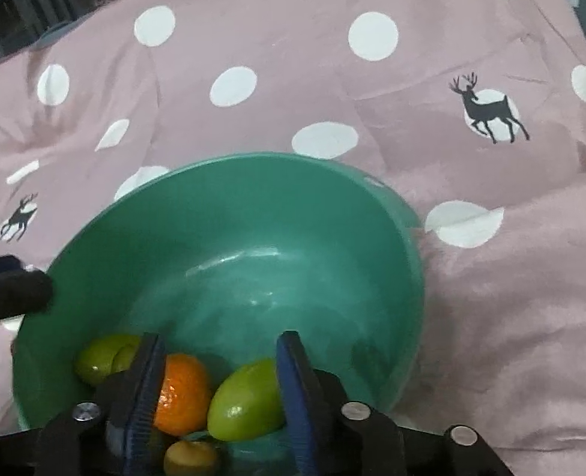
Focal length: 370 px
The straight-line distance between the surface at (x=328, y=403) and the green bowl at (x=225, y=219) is eighteen centimetres.
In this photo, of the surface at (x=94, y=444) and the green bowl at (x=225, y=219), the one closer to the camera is the surface at (x=94, y=444).
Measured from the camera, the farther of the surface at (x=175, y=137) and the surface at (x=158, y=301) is the surface at (x=175, y=137).
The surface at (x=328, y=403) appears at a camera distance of nine centimetres.
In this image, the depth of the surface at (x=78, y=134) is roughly fifty-three centimetres.
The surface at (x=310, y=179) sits twenty-one centimetres from the camera.
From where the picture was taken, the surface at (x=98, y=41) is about forty-eight centimetres away.
